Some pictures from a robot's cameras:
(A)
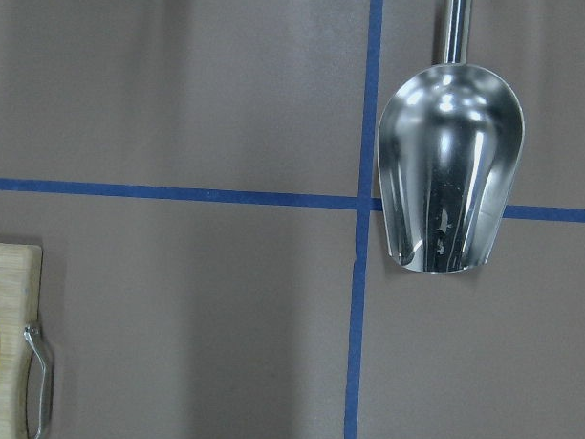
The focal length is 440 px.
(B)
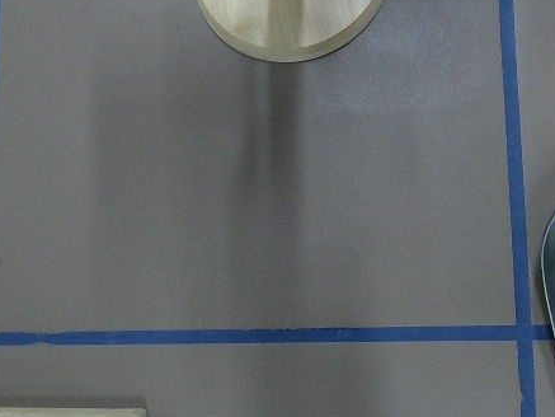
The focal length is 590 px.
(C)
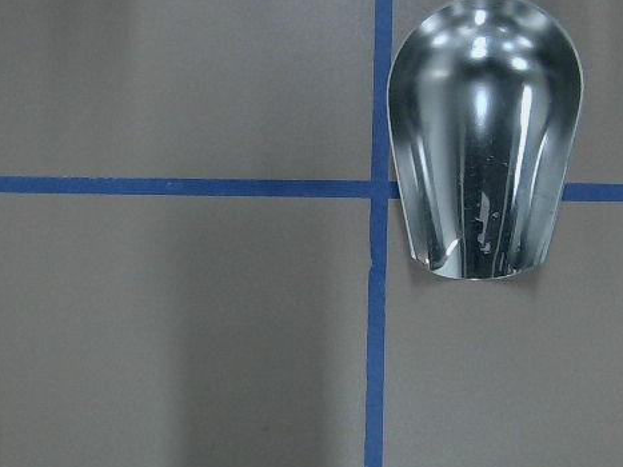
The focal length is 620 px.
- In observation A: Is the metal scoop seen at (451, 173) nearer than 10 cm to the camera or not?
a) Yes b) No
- b)
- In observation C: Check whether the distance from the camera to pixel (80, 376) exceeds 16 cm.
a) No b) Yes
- b)
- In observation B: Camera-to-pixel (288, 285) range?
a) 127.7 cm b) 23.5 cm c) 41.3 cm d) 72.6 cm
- c)
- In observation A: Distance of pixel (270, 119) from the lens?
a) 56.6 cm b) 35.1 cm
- b)
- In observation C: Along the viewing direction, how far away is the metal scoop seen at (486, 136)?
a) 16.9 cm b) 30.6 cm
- b)
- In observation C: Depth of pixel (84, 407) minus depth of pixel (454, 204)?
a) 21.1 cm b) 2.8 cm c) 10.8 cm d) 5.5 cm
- d)
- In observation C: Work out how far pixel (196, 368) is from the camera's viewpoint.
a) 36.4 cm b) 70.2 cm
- a)
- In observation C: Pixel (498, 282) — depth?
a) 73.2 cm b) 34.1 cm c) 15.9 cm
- b)
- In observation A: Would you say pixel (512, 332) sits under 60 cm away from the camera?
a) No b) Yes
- b)
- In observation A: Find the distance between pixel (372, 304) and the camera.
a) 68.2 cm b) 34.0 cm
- b)
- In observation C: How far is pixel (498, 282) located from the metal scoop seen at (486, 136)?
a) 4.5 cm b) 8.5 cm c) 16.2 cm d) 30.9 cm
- b)
